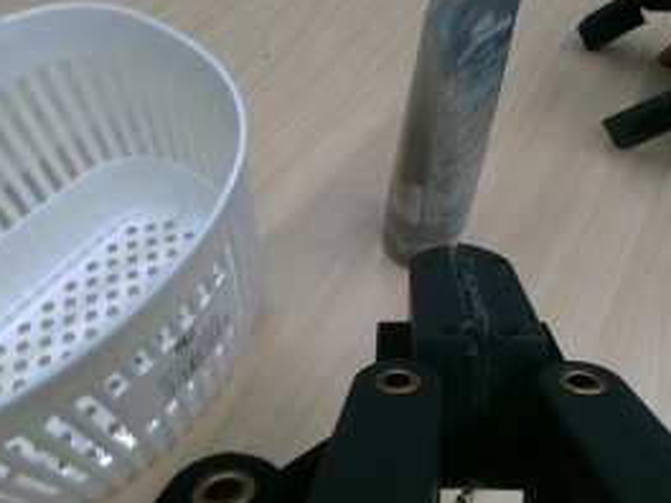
farther from lens, the tube at (x=458, y=113) or the basket at (x=31, y=265):
the basket
farther from lens, point (x=377, y=252) or point (x=448, y=196):
point (x=377, y=252)
farther from lens, point (x=390, y=140) or point (x=19, y=148):
point (x=390, y=140)
farther from lens, point (x=562, y=229) or point (x=446, y=234):
point (x=562, y=229)
